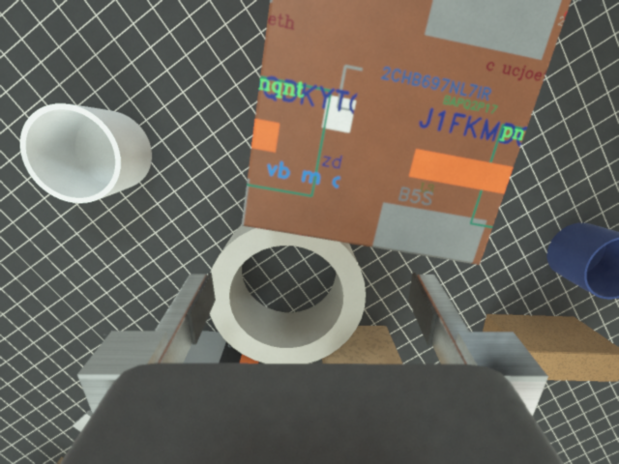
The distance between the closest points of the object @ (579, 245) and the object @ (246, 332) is 15.5 cm.
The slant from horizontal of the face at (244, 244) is 0°.
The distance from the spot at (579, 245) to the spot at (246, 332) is 24.6 cm.
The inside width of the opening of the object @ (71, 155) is 5.1 cm.
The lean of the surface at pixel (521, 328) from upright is 0°.
